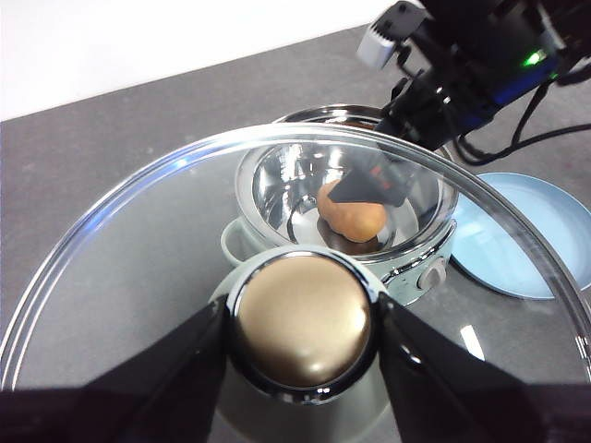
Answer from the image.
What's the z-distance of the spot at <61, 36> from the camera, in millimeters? 698 mm.
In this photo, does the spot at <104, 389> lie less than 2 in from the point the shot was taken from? Nope.
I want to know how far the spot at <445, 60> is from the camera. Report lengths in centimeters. 29.9 cm.
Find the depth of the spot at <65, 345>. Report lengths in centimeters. 47.9 cm.
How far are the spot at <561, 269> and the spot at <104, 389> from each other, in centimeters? 15.5 cm.
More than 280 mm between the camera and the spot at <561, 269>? Nope.
